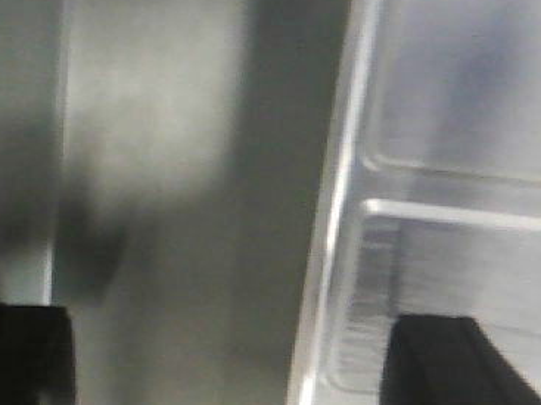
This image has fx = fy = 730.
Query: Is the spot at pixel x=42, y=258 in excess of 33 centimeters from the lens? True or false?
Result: false
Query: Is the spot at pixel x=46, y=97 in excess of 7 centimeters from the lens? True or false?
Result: true
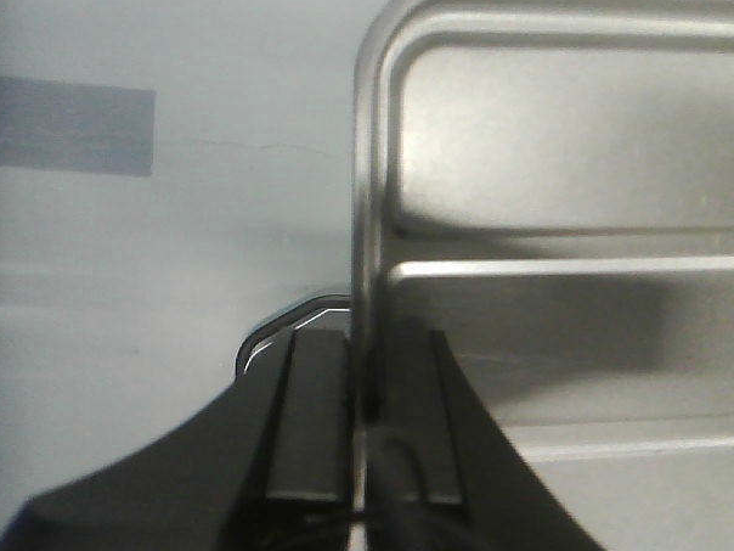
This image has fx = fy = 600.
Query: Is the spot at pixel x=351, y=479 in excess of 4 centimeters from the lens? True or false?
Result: true
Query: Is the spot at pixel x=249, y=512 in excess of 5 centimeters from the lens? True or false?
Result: true
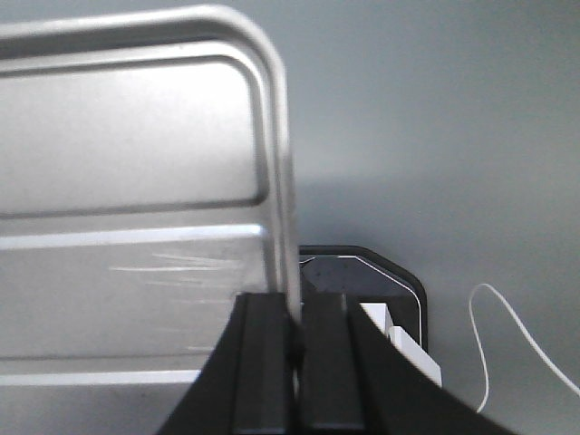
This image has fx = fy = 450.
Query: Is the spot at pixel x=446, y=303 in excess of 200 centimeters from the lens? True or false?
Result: false
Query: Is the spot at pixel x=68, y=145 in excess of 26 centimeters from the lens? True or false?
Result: false
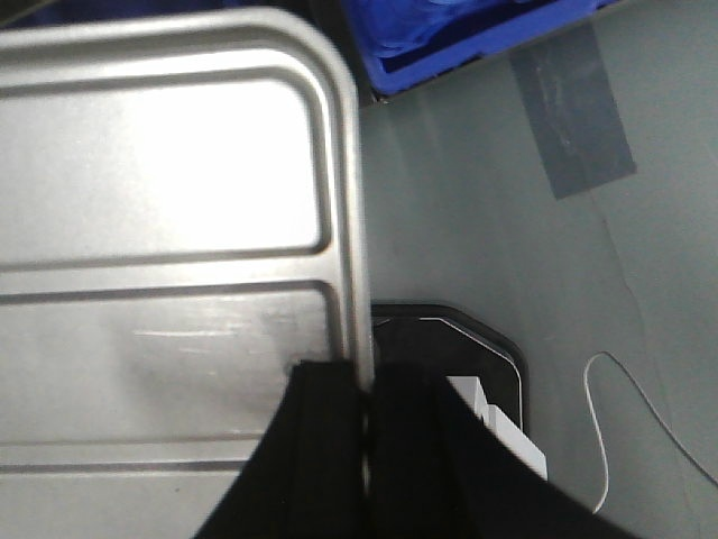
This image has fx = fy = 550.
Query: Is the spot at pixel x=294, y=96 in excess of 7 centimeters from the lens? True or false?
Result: true
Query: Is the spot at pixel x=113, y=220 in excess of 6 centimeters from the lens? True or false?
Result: true
